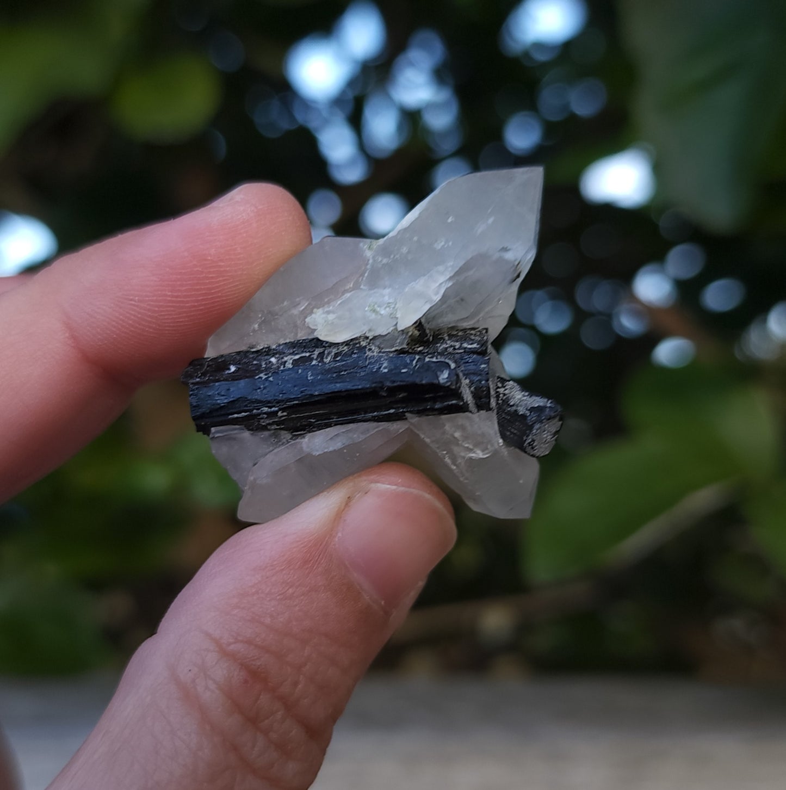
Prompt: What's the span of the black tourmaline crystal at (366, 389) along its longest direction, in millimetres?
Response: Around 36 mm, longest side.

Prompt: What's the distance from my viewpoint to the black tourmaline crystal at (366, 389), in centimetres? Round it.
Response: 10 cm, roughly.

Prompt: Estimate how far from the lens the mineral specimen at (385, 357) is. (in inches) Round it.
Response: 4 in or so.

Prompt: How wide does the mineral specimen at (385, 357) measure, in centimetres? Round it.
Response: Looks like 4 cm.

